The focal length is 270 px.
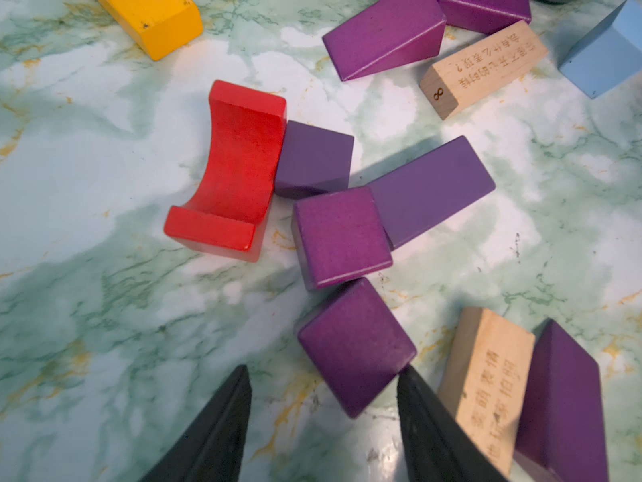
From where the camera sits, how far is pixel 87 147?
0.373 feet

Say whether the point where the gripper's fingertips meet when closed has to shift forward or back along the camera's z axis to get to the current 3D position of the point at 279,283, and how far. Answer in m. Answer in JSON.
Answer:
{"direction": "forward", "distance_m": 0.018}

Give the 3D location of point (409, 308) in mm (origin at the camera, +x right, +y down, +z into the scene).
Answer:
(40, 28, 124)

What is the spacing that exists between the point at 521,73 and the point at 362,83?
9.8 centimetres

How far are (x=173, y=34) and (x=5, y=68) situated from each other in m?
0.073

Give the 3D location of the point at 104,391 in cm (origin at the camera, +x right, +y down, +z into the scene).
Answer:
(-7.8, 5.0, 9.9)

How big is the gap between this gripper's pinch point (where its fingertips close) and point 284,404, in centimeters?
2.2

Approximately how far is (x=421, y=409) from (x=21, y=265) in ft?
0.484

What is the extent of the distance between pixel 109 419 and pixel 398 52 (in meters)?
0.196

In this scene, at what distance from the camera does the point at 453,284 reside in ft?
0.426

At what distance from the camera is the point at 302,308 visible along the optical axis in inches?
4.56

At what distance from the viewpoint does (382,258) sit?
9.5 cm

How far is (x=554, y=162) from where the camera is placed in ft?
0.507

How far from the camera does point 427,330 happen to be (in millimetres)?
123

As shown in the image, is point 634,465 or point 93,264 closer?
point 93,264

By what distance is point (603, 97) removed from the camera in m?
0.172

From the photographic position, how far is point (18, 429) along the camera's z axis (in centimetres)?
9.4

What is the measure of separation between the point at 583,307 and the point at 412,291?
0.300ft

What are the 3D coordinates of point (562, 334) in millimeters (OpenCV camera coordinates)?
(111, 40, 128)

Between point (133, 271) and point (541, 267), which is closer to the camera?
point (133, 271)

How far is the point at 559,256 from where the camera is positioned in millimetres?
142

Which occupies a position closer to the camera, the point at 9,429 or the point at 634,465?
the point at 9,429

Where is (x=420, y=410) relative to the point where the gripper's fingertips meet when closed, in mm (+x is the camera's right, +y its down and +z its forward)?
(28, -2, -21)

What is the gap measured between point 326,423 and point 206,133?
12.8cm

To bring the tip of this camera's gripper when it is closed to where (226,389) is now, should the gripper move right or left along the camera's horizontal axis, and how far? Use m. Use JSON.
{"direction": "left", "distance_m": 0.027}
